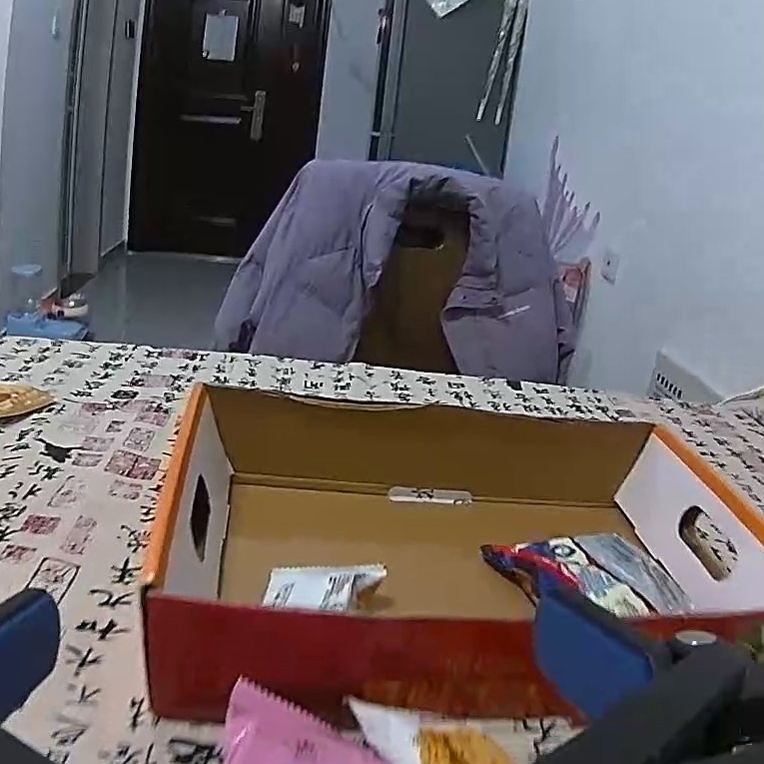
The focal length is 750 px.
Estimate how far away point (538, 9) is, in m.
2.553
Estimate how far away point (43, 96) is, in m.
2.869
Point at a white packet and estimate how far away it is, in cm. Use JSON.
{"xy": [296, 586], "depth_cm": 37.8}
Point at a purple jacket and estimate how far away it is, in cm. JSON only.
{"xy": [302, 289], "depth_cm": 125.5}
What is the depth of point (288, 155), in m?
4.624
